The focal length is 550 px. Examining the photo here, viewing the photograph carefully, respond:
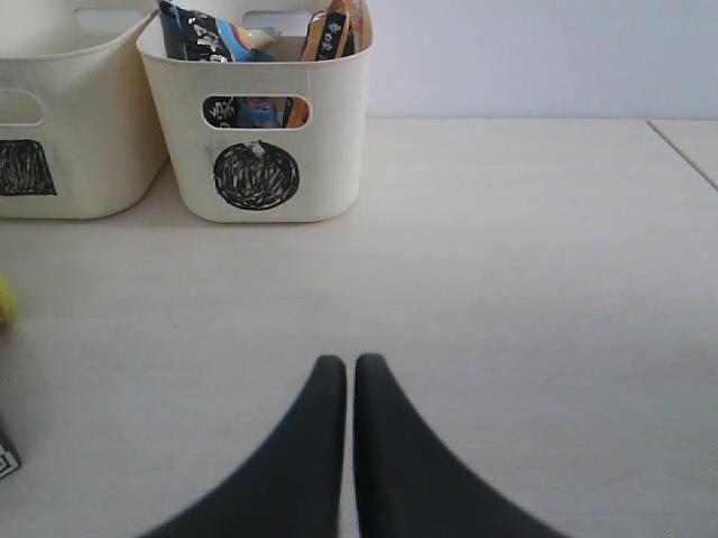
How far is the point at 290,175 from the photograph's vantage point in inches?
17.33

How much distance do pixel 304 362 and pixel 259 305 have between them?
2.55 inches

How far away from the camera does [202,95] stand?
394mm

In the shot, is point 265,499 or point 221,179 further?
point 221,179

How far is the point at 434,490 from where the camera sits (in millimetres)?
69

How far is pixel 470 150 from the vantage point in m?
0.60

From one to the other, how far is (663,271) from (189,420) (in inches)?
14.14

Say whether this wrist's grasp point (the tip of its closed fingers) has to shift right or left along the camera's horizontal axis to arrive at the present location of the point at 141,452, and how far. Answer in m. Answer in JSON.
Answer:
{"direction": "left", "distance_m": 0.114}

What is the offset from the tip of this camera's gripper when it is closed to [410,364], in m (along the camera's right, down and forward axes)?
(0.034, 0.043, 0.229)

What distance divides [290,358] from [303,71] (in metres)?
0.20

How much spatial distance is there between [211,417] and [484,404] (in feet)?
0.52

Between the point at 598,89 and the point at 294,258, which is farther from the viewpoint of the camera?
the point at 598,89

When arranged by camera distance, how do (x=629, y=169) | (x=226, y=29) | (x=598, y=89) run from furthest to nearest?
(x=598, y=89), (x=629, y=169), (x=226, y=29)

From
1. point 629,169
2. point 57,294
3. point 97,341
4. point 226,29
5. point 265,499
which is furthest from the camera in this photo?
point 629,169

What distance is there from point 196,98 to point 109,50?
82mm

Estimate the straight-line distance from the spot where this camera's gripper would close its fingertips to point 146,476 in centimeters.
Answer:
21.6

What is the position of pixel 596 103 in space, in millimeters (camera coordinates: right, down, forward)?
(282, -169, 657)

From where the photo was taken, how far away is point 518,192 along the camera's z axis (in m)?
0.53

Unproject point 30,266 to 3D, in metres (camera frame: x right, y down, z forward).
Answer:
(-0.250, 0.015, 0.427)

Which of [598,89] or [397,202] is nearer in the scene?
[397,202]

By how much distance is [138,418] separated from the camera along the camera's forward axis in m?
0.32

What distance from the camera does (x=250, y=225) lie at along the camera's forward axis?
477 mm

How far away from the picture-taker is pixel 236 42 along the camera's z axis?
0.50 meters

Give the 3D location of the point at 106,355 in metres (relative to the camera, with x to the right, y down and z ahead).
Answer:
(-0.159, 0.069, 0.353)

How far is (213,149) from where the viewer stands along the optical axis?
0.42 metres

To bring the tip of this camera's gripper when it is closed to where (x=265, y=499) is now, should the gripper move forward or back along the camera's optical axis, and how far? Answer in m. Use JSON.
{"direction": "back", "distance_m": 0.054}

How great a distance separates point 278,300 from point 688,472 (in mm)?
265
